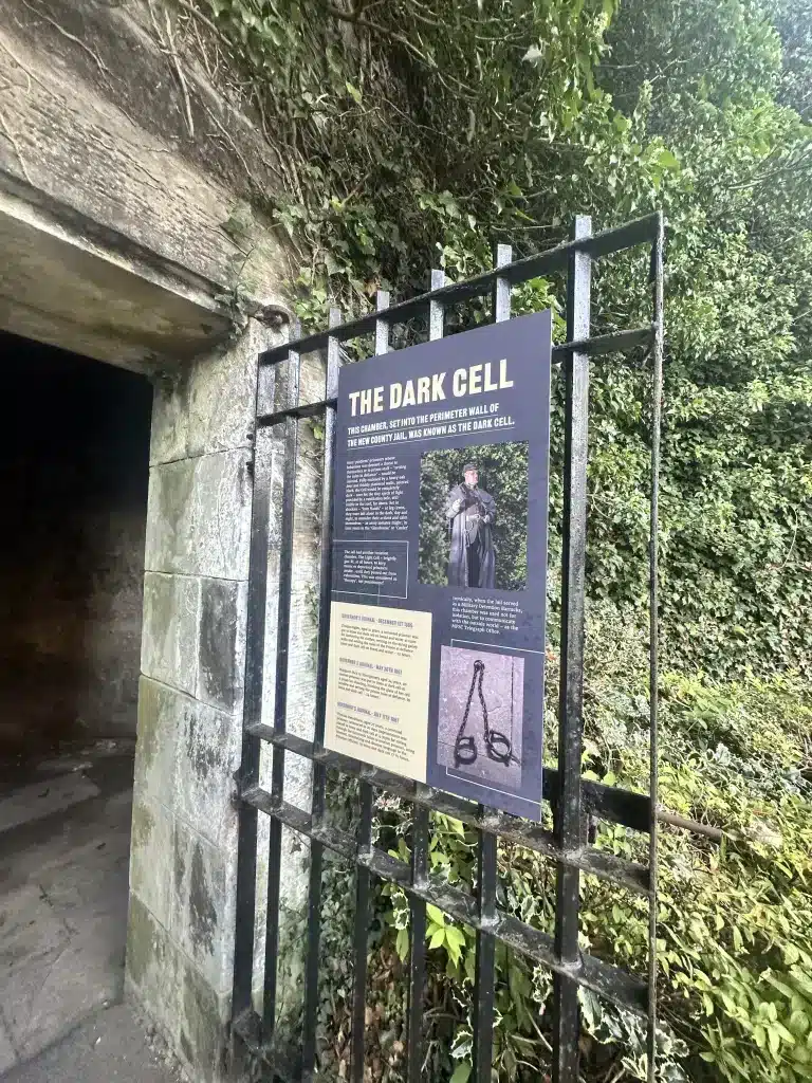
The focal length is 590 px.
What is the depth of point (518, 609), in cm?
95.7
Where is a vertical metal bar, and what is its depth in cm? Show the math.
Location: (278, 703)
Opposite edges: (268, 1039), (295, 324)
Span in pixels = sqrt((295 - 268)**2 + (1039 - 324)**2) = 716 px
Physical span ~ 167.0 cm
Distance = focal length * physical span / span in pixels = 590 * 167.0 / 716 = 137.6 cm
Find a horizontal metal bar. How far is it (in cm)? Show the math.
Location: (463, 907)
Opposite edges: (245, 794), (645, 1002)
Span in pixels = sqrt((645 - 245)**2 + (1002 - 794)**2) = 451 px
Physical span ~ 79.2 cm
Distance = focal length * physical span / span in pixels = 590 * 79.2 / 451 = 103.6 cm
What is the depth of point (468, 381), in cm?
104.0
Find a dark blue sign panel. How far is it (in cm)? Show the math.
Location: (443, 562)
Opposite edges: (439, 783), (451, 336)
Span in pixels = sqrt((451 - 439)**2 + (783 - 336)**2) = 447 px
Physical span ~ 80.9 cm
Distance = focal length * physical span / span in pixels = 590 * 80.9 / 447 = 106.8 cm
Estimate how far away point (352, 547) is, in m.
1.240
